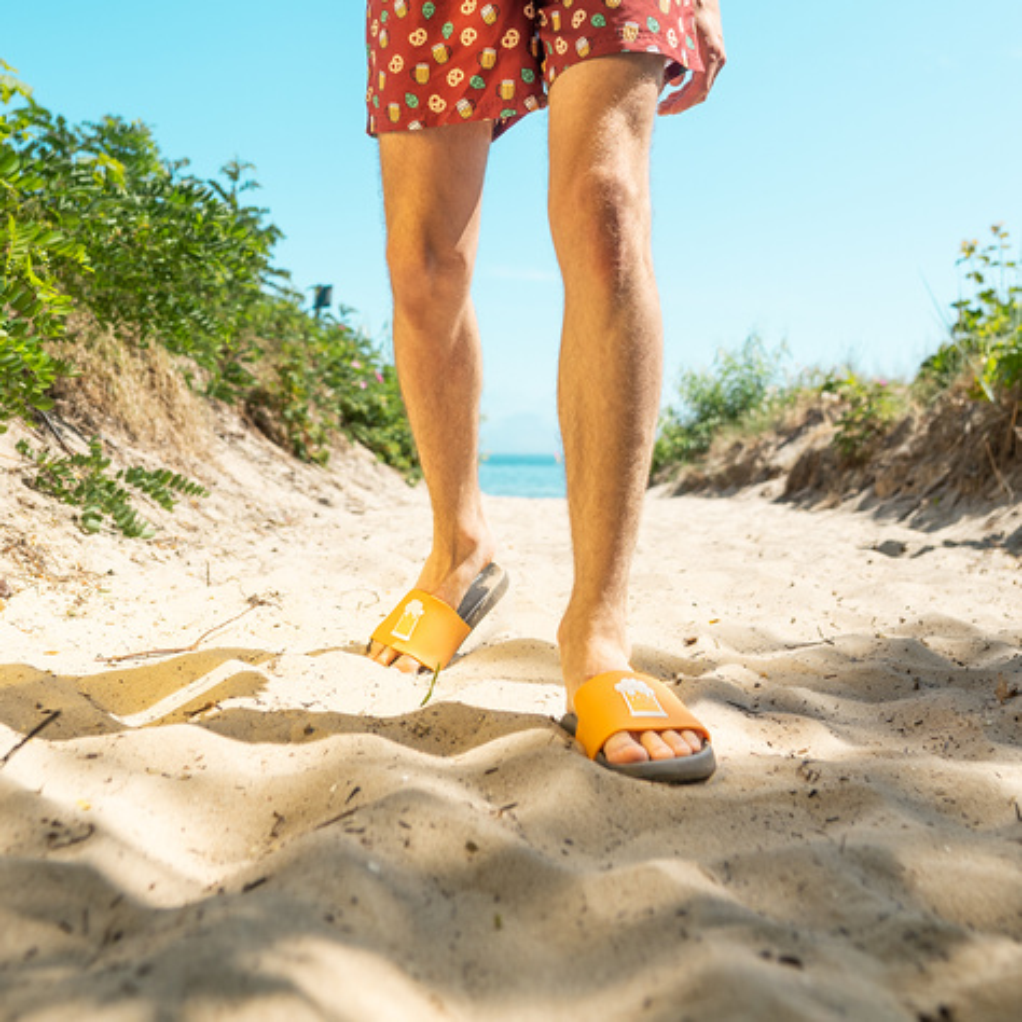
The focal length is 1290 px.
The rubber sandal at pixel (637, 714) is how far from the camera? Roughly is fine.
I'd estimate 127 centimeters.

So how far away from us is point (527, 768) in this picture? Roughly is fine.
123 centimeters.

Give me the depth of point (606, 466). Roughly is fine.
That's 134 centimeters.

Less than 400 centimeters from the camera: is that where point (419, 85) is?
Yes

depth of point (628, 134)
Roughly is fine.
Around 134 centimeters.

